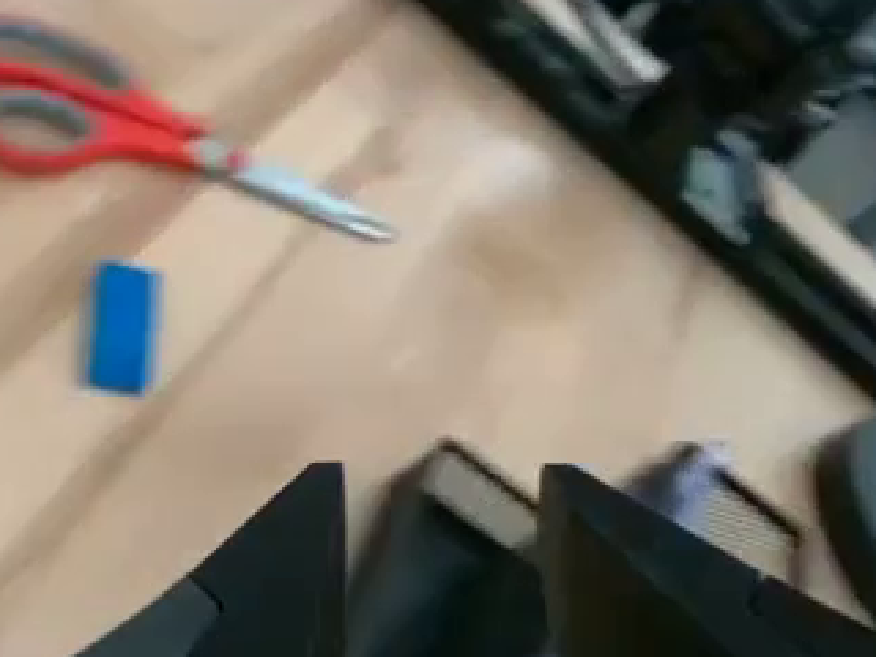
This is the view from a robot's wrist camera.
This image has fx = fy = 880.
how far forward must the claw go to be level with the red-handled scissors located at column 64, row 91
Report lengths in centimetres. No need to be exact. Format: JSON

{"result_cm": 26}

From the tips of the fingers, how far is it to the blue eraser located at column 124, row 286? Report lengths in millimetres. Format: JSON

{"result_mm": 224}

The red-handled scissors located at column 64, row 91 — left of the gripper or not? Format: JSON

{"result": true}

